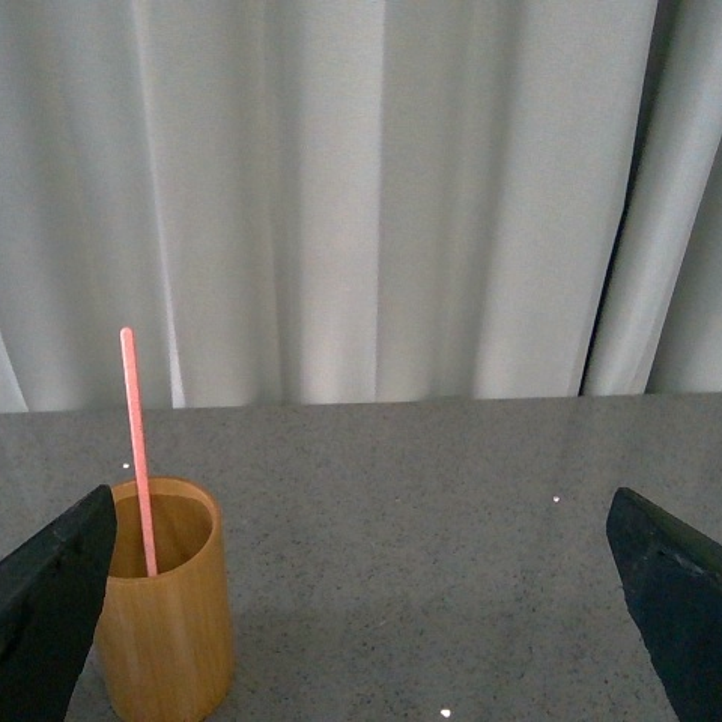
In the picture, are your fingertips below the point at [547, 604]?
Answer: no
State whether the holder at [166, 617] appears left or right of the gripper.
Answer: left
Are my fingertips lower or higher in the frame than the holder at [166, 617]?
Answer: higher
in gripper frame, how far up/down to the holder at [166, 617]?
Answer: 19.2 centimeters down
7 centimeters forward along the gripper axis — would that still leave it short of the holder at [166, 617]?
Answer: yes
